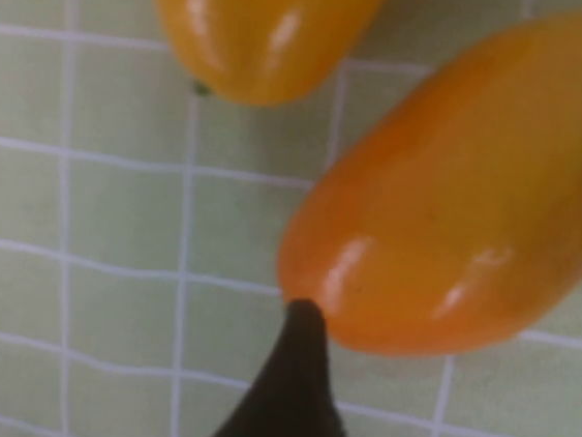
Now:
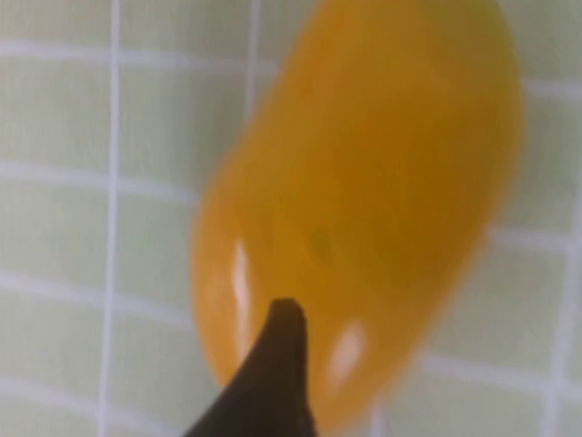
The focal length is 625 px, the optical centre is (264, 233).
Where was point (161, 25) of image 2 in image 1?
out of view
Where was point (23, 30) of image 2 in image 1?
out of view
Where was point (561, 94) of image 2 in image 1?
out of view
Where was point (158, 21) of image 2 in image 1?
out of view
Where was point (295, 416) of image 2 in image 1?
on the gripper
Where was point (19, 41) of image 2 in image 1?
out of view
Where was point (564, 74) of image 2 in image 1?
out of view
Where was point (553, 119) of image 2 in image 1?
out of view
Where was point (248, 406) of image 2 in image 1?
on the gripper
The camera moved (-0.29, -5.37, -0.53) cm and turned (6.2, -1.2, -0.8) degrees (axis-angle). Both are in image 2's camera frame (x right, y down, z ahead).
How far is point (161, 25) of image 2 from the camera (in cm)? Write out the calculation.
In image 1: out of view, so can't triangulate
Estimated depth: about 24.8 cm
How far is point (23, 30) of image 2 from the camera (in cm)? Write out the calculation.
In image 1: out of view, so can't triangulate
Estimated depth: about 26.7 cm
